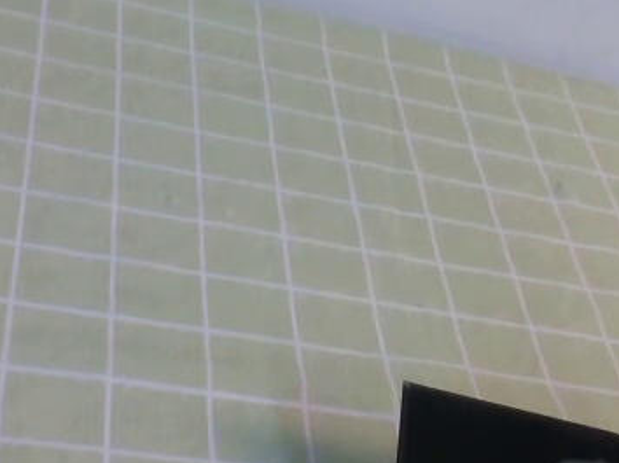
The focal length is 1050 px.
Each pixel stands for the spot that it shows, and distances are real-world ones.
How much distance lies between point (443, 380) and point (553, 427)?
0.108m

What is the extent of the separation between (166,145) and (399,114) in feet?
0.594

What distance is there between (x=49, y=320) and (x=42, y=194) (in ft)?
0.293

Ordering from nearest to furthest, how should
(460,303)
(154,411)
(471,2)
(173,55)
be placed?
1. (154,411)
2. (460,303)
3. (173,55)
4. (471,2)

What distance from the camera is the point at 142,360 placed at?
0.501 m

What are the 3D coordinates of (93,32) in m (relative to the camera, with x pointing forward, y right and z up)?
(0.684, -0.139, 0.128)

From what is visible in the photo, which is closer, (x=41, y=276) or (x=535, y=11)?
(x=41, y=276)

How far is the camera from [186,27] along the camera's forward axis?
0.722 m

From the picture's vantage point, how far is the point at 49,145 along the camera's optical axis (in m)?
0.591

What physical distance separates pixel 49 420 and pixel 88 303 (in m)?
0.075

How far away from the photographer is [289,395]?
51.6 centimetres

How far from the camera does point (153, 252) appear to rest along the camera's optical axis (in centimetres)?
55.7

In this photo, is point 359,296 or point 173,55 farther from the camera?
point 173,55

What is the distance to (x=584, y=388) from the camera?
0.591 meters

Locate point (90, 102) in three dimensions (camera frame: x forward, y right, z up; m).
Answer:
(0.631, -0.131, 0.077)

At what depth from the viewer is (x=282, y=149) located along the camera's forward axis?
659 millimetres

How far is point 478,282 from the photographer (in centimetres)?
62.9

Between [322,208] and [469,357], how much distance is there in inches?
4.94

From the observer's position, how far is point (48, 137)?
0.596 meters

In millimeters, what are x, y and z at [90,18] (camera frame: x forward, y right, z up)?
(692, -143, 138)

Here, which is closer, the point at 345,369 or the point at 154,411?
the point at 154,411

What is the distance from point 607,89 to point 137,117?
0.394 metres

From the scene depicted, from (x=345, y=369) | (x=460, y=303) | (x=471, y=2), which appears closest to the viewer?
(x=345, y=369)
